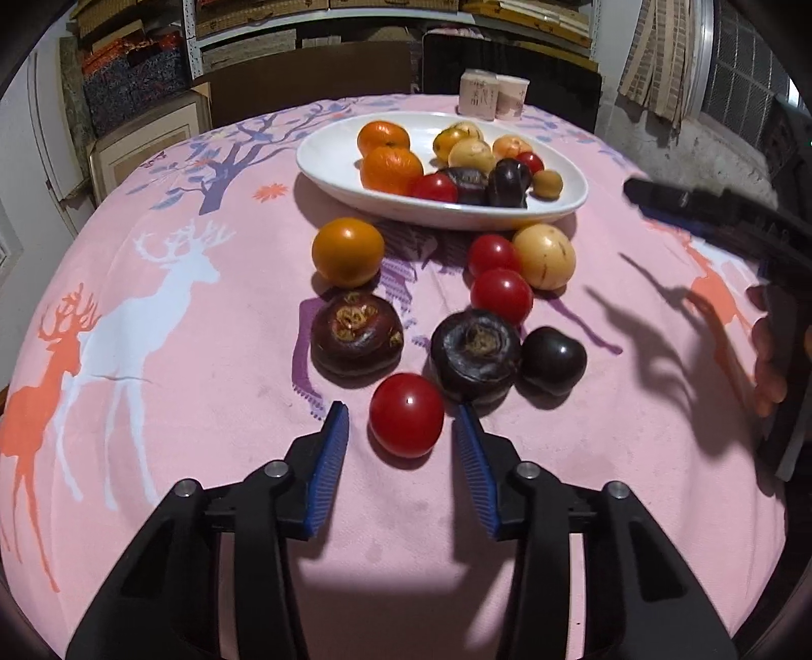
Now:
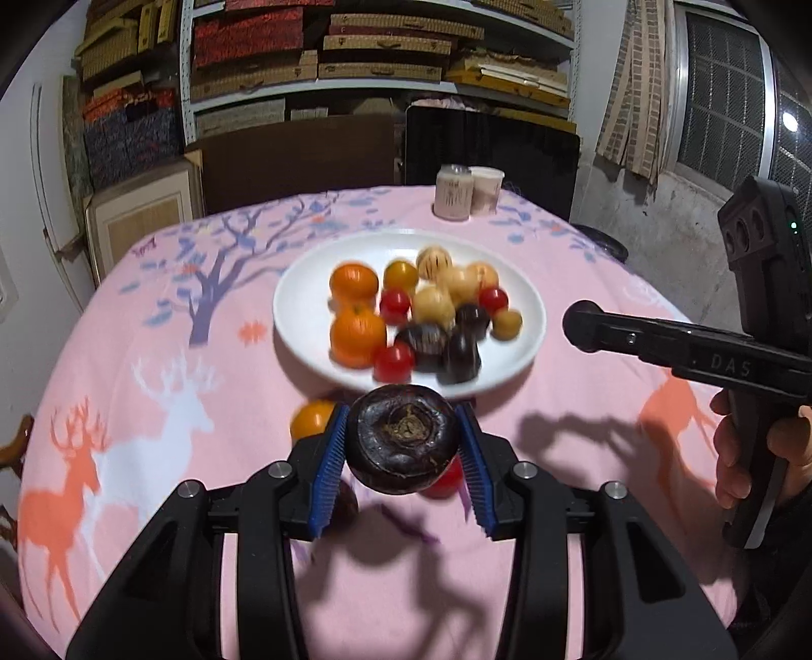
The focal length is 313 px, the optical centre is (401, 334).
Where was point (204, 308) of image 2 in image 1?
[217, 185]
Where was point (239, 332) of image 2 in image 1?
[255, 194]
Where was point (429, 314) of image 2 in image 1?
[468, 162]
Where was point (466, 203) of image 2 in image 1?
[492, 104]
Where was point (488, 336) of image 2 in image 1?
[529, 196]
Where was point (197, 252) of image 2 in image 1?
[210, 149]
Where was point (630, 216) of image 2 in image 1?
[652, 157]
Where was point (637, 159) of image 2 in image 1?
[660, 102]
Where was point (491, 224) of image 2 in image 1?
[517, 126]
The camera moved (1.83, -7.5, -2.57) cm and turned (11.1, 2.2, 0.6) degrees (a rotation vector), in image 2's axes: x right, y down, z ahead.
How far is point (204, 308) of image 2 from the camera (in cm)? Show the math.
Match in image 1: (217, 185)
Lens distortion: too large to triangulate
Depth ≈ 30.7 cm
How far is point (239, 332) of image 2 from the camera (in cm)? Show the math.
Match in image 1: (255, 194)
Lens distortion: too large to triangulate
Depth ≈ 28.2 cm
